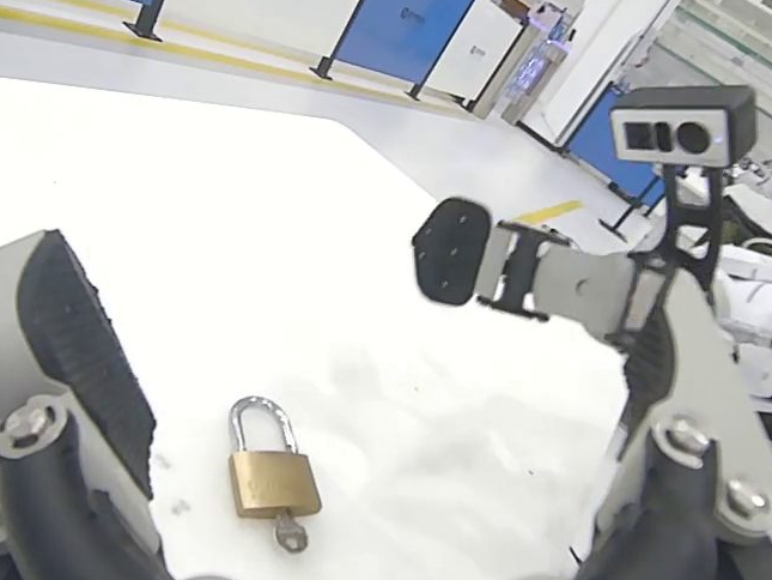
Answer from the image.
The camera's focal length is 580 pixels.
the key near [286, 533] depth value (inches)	11.5
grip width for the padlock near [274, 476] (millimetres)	46
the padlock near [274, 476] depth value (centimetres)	30.8
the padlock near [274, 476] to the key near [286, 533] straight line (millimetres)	31
